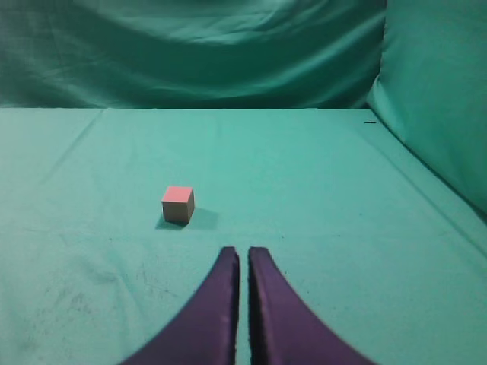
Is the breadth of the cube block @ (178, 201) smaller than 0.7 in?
No.

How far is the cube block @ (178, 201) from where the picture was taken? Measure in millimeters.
Close to 442 mm.

